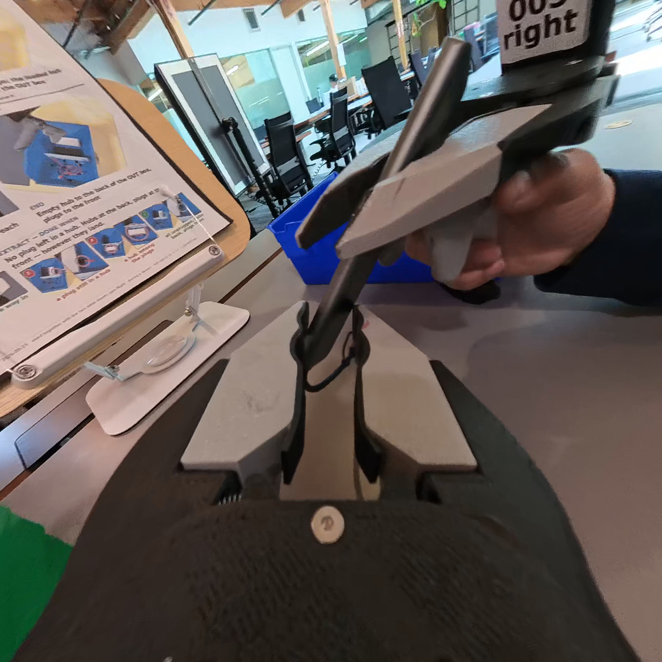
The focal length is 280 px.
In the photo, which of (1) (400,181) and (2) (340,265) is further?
(2) (340,265)

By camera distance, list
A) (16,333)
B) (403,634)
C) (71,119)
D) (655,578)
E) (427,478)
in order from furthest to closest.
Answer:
1. (71,119)
2. (16,333)
3. (655,578)
4. (427,478)
5. (403,634)

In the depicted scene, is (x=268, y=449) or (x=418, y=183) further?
(x=418, y=183)

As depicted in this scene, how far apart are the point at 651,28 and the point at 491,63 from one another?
4.098m

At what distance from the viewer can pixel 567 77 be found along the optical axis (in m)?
0.113

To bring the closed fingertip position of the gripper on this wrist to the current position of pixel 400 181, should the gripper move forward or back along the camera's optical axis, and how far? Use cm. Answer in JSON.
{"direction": "back", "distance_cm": 5.7}

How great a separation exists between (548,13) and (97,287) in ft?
1.209

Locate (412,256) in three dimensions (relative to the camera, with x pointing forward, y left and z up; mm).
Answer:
(187, -55, 50)

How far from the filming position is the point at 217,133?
0.774 meters

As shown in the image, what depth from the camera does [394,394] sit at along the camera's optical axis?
0.267 feet

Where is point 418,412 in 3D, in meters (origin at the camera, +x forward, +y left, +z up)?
(0.076, -0.024, -0.022)

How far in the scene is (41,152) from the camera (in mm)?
267

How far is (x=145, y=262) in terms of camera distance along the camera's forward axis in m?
0.289

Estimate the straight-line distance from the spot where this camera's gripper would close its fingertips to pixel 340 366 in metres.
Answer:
0.140

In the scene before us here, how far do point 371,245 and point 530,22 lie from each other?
15.1 centimetres

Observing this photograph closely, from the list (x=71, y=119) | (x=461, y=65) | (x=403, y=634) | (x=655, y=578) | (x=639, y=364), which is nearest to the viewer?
(x=403, y=634)

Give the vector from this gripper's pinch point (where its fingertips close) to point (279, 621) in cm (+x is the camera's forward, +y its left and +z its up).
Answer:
(-11.3, 0.7, -5.6)

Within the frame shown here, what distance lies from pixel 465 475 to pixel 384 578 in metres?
0.029

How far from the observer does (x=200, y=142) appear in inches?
28.62

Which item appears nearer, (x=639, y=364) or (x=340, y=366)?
(x=639, y=364)

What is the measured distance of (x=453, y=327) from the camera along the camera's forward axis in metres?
0.270

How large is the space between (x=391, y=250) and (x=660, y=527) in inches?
7.40

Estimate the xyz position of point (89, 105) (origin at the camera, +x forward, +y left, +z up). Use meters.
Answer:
(0.294, 0.256, 0.239)

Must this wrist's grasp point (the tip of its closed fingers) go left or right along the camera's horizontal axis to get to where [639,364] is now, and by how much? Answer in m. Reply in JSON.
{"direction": "right", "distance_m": 0.210}

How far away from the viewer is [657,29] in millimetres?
3522

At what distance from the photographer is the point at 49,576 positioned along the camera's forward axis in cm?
16.0

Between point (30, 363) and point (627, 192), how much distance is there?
44.3cm
